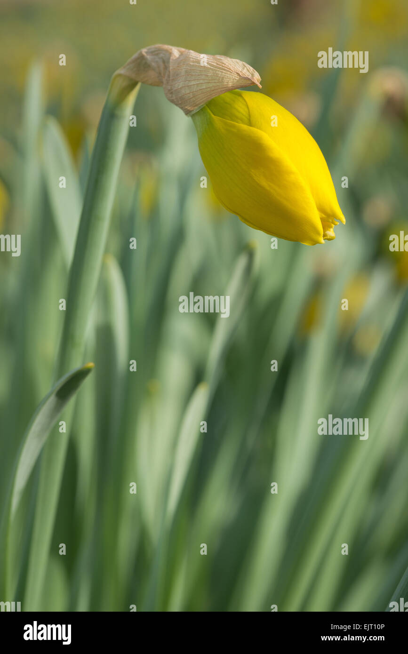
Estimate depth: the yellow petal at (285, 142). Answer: 15.5 centimetres
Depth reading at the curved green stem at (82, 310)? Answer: 17.7 centimetres
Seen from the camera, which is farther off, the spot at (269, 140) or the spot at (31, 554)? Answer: The spot at (31, 554)
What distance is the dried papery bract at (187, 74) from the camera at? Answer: 15.7 centimetres
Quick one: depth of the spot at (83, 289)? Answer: 17.5 centimetres
